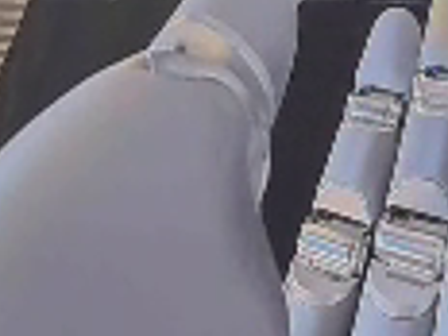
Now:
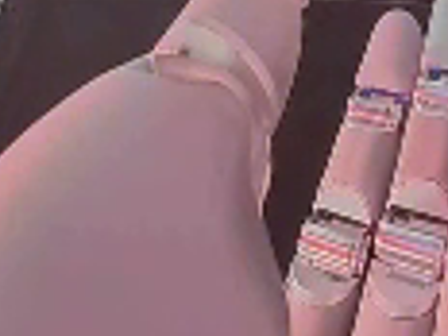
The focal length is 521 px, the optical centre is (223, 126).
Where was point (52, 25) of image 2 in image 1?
[76, 28]
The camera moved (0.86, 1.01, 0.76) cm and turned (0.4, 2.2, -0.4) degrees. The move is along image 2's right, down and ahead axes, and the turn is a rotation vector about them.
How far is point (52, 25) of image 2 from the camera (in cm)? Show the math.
In image 1: (76, 28)
Lens distortion: too large to triangulate
Depth: about 105.8 cm
